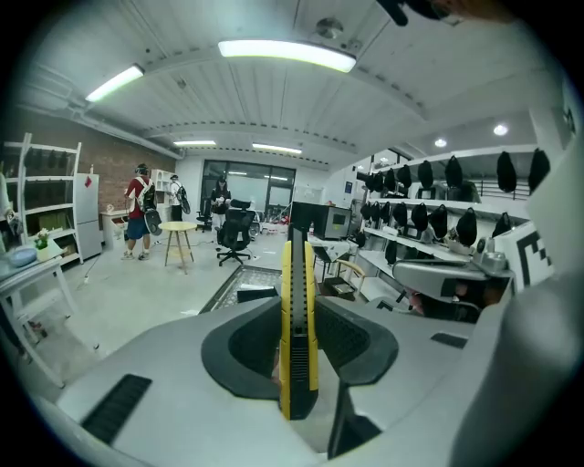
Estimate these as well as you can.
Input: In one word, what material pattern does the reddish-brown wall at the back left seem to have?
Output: Brick
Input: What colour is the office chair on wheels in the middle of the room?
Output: The office chair is black.
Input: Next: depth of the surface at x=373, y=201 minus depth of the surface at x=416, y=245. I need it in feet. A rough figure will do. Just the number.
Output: 2
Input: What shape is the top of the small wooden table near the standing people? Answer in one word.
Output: Round
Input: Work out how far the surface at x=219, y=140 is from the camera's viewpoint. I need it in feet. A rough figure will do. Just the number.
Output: 11
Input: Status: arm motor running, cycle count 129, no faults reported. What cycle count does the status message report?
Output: 129 cycles
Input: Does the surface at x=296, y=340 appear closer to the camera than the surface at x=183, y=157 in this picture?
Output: yes
